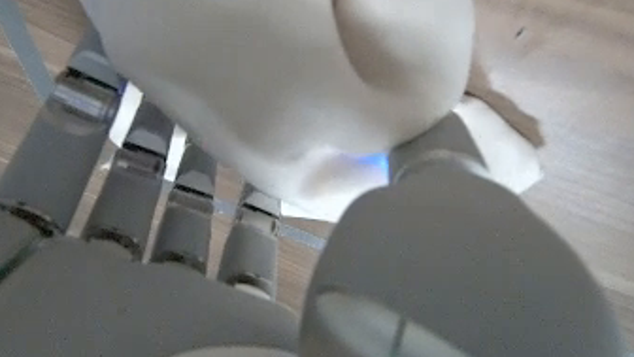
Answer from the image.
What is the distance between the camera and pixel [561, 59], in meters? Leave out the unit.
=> 0.137
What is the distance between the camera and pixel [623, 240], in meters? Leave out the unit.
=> 0.202
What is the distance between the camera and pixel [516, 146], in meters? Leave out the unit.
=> 0.160
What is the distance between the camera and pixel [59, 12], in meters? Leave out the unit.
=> 0.173
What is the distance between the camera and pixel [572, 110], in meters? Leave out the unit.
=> 0.151
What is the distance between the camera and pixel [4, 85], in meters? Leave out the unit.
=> 0.238
